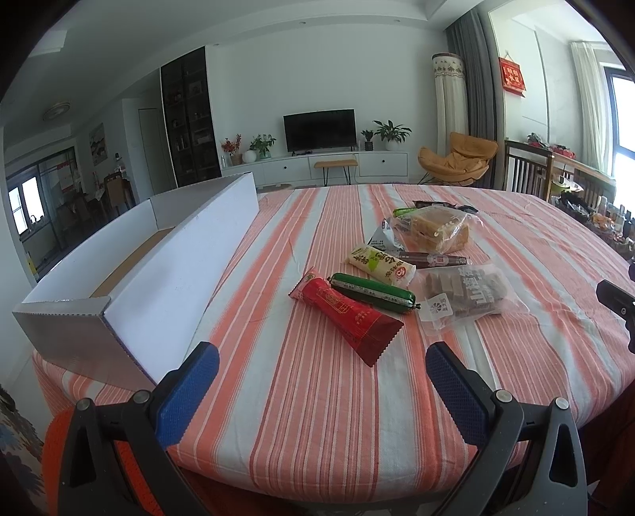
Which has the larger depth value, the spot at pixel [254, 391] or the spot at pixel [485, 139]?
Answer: The spot at pixel [485, 139] is further away.
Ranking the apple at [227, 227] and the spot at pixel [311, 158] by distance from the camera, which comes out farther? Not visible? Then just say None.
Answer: None
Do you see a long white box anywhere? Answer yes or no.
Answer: yes
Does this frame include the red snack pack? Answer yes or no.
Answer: yes
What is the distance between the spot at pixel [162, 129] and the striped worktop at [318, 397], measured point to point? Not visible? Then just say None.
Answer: The distance is about 4987 mm.
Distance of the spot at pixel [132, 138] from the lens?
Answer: That's 2777 mm.
